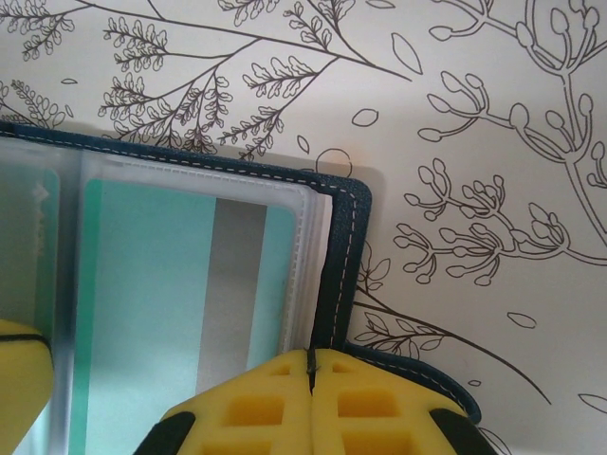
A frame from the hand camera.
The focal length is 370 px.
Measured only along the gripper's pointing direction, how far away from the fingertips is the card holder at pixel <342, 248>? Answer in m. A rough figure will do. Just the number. 0.01
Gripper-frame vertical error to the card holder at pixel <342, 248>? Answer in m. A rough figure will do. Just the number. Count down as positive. -0.03
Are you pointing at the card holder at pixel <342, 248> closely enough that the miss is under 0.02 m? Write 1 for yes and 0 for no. 0
